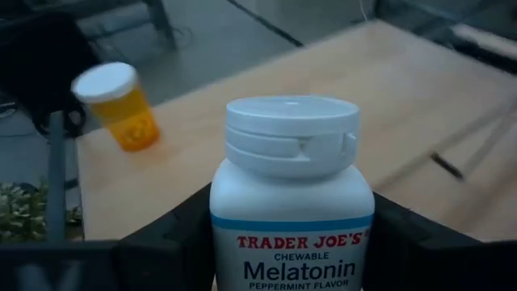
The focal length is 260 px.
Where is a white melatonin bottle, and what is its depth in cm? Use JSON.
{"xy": [292, 194], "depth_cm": 6.5}
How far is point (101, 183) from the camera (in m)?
0.216
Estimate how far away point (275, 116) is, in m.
0.063
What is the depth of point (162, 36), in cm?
251.0
